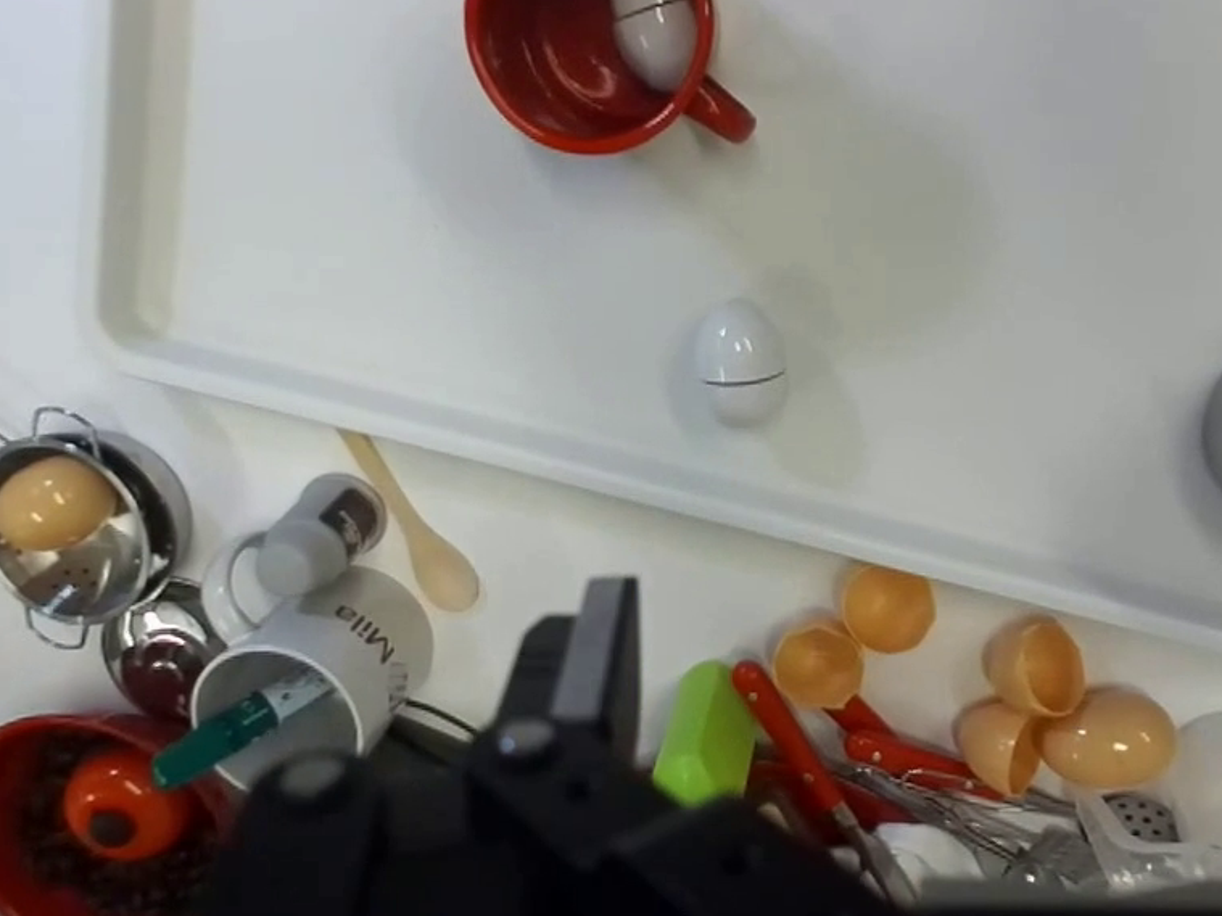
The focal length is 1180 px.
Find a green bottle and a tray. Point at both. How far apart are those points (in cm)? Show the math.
Green bottle: at (702, 734), depth ≈ 52.3 cm
Tray: at (1069, 231), depth ≈ 50.1 cm
Difference across the image ≈ 26.9 cm
Depth difference = 52.3 - 50.1 = 2.2 cm
Total distance = sqrt(difference across the image^2 + depth difference^2) = sqrt(26.9^2 + 2.2^2) = 27.0 cm
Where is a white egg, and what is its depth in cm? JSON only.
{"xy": [741, 361], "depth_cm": 50.1}
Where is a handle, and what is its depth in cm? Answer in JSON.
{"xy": [720, 110], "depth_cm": 44.8}
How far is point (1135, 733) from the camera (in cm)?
54.9
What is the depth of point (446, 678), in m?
0.622
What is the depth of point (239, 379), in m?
0.559
